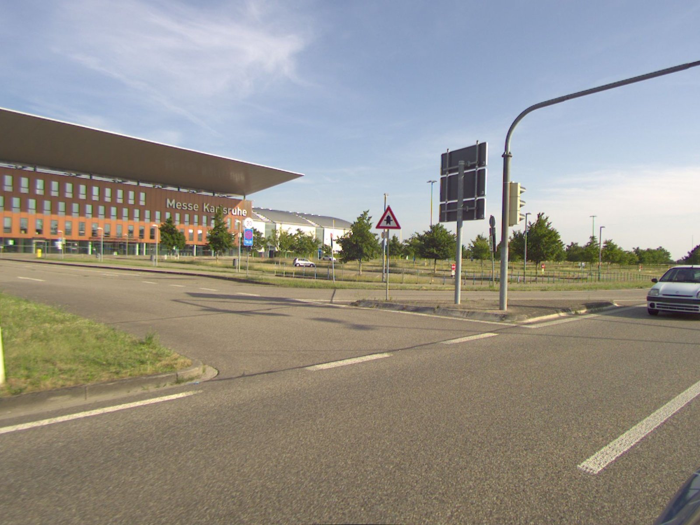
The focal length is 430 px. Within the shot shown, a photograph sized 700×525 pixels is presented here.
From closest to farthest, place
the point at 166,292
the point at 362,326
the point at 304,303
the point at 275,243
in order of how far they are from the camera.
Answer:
the point at 362,326 < the point at 304,303 < the point at 166,292 < the point at 275,243

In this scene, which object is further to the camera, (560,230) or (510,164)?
(560,230)

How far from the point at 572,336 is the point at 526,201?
179 inches

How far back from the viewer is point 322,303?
13981 mm

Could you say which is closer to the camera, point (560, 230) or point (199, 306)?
point (199, 306)

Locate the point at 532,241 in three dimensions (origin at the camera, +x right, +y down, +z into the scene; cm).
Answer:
(2265, -255, 5341)

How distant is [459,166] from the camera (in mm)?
13294

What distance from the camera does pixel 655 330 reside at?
906 cm

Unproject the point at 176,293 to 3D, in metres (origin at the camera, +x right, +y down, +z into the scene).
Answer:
(-6.62, 1.13, 16.73)

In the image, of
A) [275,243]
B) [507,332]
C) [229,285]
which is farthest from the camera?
[275,243]

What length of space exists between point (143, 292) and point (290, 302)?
643cm

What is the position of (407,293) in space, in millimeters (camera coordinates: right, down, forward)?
(2376, 1236, 17909)

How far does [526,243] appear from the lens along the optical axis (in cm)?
5577

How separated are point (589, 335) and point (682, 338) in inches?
65.7

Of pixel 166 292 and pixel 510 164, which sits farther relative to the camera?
pixel 166 292

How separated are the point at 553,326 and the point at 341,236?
4175cm

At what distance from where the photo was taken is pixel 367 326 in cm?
957

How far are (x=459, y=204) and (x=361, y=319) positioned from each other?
16.6 feet

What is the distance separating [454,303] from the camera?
503 inches

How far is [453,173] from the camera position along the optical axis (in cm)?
1398

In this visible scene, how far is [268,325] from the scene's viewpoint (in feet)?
31.3

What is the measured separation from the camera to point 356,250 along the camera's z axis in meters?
50.4

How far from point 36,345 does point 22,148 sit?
95.4 m
